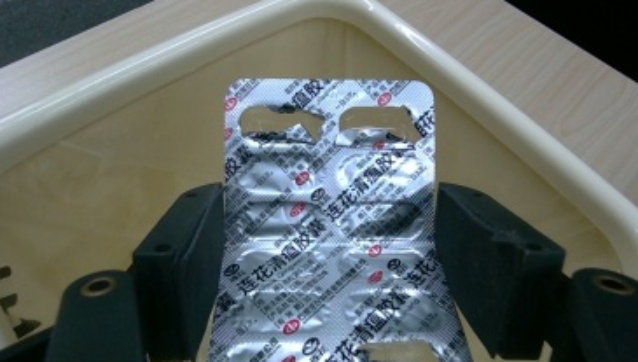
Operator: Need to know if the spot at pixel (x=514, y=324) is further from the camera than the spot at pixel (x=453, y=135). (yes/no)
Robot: No
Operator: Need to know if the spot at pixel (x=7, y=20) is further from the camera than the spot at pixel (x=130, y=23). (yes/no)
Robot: Yes
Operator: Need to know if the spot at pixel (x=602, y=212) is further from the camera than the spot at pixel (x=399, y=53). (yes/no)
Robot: No
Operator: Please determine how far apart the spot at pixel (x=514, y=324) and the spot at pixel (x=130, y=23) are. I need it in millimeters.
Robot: Straight-line distance, the spot at pixel (x=514, y=324) to the spot at pixel (x=130, y=23): 363 mm.
